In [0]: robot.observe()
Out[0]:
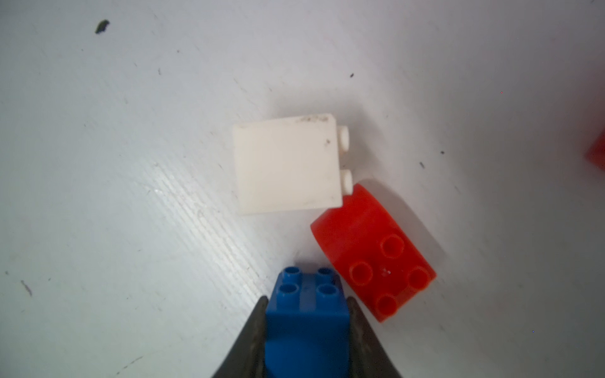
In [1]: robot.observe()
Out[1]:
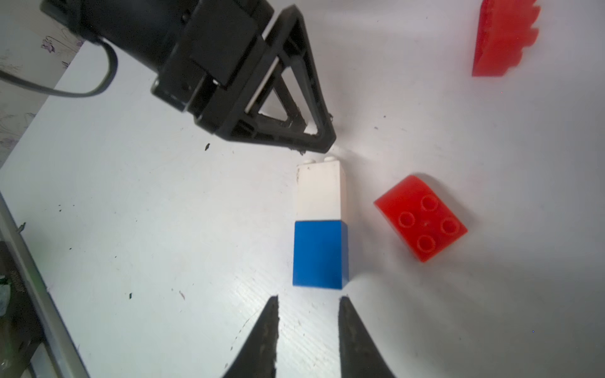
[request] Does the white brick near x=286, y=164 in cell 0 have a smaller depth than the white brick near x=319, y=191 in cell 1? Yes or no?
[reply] Yes
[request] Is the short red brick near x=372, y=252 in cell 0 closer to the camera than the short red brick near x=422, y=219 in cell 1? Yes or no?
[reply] Yes
